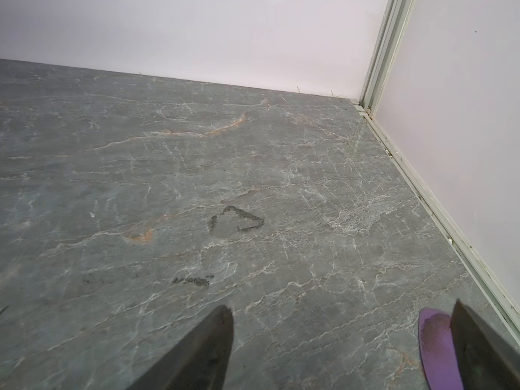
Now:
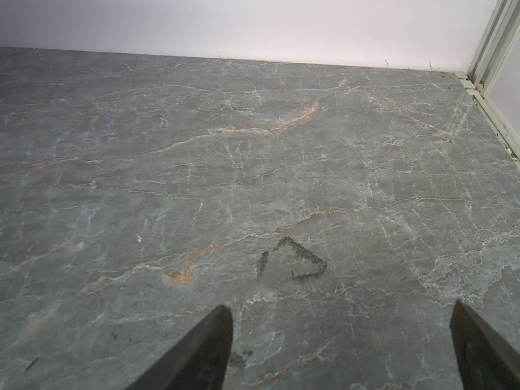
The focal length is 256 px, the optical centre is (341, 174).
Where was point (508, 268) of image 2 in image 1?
[383, 213]
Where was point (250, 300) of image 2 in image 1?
[206, 246]
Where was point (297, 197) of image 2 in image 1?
[235, 180]
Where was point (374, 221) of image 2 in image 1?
[296, 193]
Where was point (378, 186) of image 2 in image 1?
[297, 171]
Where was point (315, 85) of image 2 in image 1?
[241, 102]
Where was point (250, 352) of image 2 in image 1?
[212, 276]
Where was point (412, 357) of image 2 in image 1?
[326, 264]
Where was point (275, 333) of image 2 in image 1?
[230, 263]
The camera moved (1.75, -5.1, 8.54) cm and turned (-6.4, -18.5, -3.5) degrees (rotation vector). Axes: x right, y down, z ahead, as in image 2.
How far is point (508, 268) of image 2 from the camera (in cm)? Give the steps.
In image 1: (383, 213)
Lens distortion: small, but non-square pixels can throw off triangulation
Depth: about 19.9 cm
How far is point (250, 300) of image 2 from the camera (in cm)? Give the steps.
In image 1: (206, 246)
Lens distortion: small, but non-square pixels can throw off triangulation
Depth: about 17.0 cm
